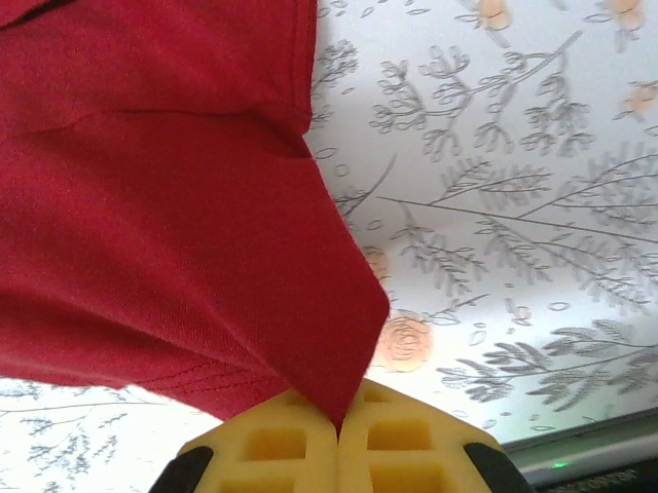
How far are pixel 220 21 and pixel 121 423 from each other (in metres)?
0.204

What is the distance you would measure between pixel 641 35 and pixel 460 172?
0.100 metres

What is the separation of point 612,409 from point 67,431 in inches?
10.39

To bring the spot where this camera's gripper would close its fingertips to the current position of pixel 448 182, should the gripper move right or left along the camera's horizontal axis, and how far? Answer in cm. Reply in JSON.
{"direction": "right", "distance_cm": 5.3}

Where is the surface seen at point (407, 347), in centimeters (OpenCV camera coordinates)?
(3.5, 4.7, 18.7)

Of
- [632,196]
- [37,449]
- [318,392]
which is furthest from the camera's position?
[37,449]

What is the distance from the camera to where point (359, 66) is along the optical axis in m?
0.190

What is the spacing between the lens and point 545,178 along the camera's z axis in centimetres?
18.2

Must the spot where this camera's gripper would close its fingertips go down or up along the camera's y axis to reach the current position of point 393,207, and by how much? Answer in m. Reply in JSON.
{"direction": "up", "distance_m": 0.053}

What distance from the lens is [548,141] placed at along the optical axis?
182 mm

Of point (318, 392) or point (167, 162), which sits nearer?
point (318, 392)

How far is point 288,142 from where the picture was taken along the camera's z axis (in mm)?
190

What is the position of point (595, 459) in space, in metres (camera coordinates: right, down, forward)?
(0.120, 0.097, 0.181)

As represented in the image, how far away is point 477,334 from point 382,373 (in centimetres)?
4.7

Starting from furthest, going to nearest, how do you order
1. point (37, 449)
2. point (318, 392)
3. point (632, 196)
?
point (37, 449) > point (632, 196) > point (318, 392)

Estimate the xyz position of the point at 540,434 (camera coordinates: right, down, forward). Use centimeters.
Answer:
(9.5, 8.7, 18.2)

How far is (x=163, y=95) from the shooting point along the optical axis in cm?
19.2

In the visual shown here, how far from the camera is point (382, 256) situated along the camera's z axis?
188 mm

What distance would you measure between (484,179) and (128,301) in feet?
0.557

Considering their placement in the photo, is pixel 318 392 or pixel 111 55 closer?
pixel 318 392

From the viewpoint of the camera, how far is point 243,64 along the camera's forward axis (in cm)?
18.8

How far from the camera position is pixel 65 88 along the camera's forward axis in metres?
0.195

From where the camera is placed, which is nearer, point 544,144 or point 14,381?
point 544,144

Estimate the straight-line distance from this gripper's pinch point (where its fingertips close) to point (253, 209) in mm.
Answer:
100

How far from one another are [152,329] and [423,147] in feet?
0.478

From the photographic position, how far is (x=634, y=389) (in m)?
0.178

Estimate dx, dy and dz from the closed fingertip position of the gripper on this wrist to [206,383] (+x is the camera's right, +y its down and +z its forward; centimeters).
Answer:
(-5.9, 2.7, 8.9)
